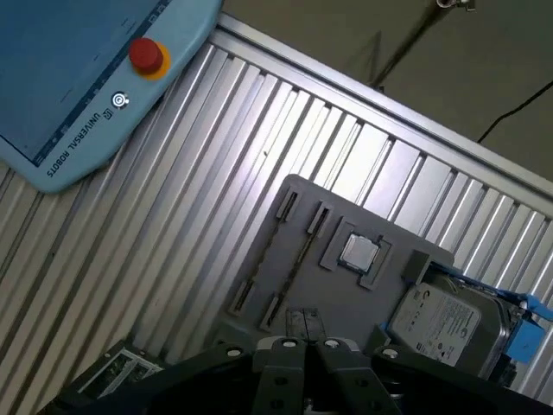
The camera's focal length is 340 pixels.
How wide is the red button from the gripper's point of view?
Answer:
30 millimetres
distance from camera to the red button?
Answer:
308 millimetres
